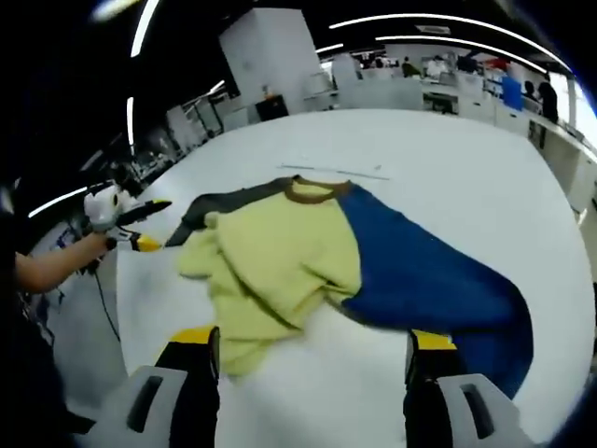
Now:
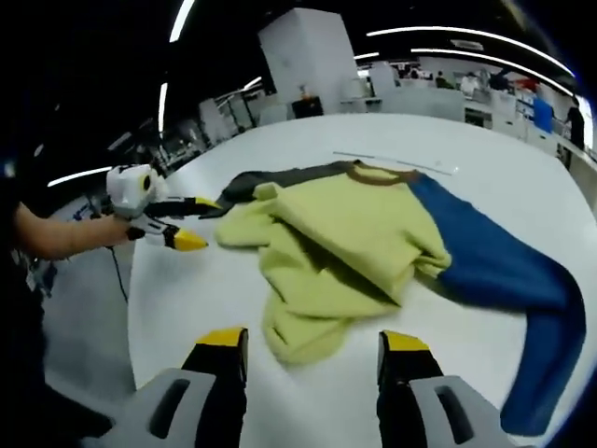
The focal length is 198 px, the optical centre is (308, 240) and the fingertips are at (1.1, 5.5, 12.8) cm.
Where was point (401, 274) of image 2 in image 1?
[301, 304]
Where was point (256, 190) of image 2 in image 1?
[205, 219]
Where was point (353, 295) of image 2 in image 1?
[268, 320]
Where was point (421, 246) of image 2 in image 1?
[323, 276]
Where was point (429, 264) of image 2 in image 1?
[333, 292]
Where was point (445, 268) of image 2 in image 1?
[351, 294]
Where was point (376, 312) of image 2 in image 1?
[283, 335]
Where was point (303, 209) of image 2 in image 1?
[235, 240]
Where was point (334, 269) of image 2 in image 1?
[257, 297]
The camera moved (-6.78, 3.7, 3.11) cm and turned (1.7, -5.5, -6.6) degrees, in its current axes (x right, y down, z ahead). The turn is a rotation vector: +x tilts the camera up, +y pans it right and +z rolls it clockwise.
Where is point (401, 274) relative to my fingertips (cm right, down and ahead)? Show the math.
Same point in image 1: (301, 304)
Lens distortion: too large to triangulate
Depth by eye ≈ 13.6 cm
Right of the camera ≈ 7.0 cm
Down from the camera ≈ 2.6 cm
From the fingertips = (right, down, depth) - fingertips = (7.0, 2.6, 13.6) - (1.1, 5.5, 12.8) = (5.9, -2.9, 0.8) cm
Would closing now pinch that exact spot? no
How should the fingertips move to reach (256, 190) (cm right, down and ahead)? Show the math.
Same point in image 1: (205, 219)
Lens distortion: too large to triangulate
Depth by eye ≈ 32.7 cm
Right of the camera ≈ -9.1 cm
Down from the camera ≈ -8.5 cm
From the fingertips = (right, down, depth) - fingertips = (-9.1, -8.5, 32.7) - (1.1, 5.5, 12.8) = (-10.2, -14.0, 19.9) cm
Would closing now pinch that exact spot? no
